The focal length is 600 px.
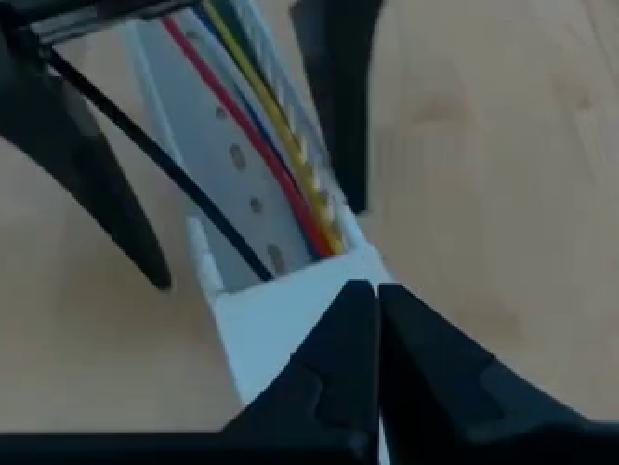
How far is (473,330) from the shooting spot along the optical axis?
220mm

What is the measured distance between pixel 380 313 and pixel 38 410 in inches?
6.69

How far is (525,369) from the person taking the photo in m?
0.214

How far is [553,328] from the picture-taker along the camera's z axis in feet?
0.720

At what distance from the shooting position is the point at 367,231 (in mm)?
239

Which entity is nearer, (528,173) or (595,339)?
(595,339)

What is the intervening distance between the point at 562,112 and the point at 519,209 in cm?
5.4

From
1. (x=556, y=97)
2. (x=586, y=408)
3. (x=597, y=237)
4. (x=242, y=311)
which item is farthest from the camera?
(x=556, y=97)

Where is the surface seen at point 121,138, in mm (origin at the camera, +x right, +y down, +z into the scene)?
(-82, -41, 265)

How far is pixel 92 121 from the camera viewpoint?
16.8cm

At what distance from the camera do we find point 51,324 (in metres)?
0.228

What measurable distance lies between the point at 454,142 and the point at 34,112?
0.167m

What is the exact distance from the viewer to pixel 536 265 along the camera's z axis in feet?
0.755

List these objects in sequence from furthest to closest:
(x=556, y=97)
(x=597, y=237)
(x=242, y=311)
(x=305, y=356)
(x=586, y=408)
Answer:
(x=556, y=97) → (x=597, y=237) → (x=586, y=408) → (x=242, y=311) → (x=305, y=356)

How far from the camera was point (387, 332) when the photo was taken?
3.35 inches

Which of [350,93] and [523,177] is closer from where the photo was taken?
[350,93]

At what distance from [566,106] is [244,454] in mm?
261

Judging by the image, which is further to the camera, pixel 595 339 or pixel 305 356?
pixel 595 339

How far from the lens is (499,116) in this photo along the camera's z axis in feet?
0.855

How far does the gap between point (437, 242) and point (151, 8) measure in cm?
13.5

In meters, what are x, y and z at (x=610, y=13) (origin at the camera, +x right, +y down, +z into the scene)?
(0.143, -0.104, 0.283)

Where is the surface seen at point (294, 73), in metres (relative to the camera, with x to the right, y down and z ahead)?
(-0.007, -0.074, 0.278)

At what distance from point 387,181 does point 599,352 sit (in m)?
0.100
